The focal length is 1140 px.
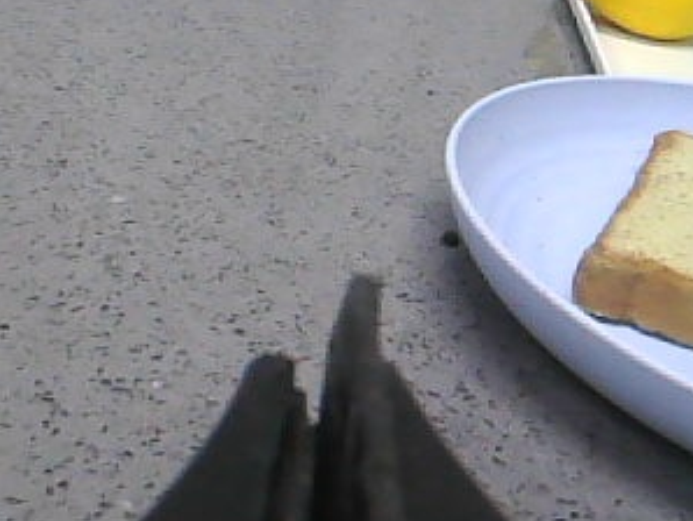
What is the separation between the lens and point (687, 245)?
0.307m

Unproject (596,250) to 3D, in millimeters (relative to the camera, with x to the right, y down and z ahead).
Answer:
(65, -3, 297)

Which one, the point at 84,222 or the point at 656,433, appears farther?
the point at 84,222

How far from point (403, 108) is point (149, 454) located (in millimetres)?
226

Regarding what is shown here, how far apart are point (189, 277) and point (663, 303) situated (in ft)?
0.400

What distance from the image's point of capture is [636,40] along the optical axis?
0.560m

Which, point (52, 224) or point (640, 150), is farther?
point (640, 150)

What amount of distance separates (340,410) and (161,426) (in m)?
0.134

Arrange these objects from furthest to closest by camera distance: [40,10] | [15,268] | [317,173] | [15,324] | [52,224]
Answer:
[40,10] → [317,173] → [52,224] → [15,268] → [15,324]

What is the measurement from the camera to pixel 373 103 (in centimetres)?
42.7

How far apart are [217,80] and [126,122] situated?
0.189 ft

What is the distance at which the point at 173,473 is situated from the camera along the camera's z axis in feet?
0.787

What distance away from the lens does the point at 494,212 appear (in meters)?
0.334

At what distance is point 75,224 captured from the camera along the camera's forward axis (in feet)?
1.005

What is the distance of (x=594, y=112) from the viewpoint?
0.393 m

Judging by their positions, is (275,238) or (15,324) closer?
(15,324)

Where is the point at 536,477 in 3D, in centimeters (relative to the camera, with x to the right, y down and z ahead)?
(4.0, 4.6, 24.8)

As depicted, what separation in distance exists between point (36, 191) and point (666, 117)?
0.723ft

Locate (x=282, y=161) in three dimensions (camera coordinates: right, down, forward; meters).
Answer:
(-0.021, -0.032, 0.366)

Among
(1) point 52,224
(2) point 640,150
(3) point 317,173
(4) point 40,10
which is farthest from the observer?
(4) point 40,10

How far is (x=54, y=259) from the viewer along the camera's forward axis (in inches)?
11.40

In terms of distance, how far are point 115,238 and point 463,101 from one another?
0.189 meters

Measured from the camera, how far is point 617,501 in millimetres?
247
